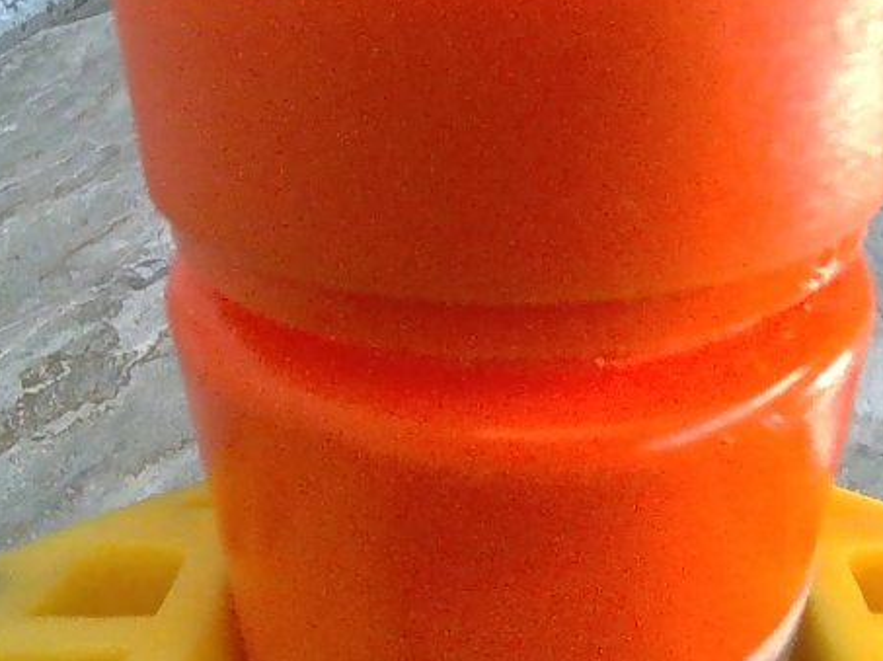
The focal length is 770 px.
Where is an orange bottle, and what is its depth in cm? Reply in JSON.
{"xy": [521, 174], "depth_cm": 4.0}
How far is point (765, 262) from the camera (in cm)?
4.6
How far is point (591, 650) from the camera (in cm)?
5.0
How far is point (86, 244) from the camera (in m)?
0.444
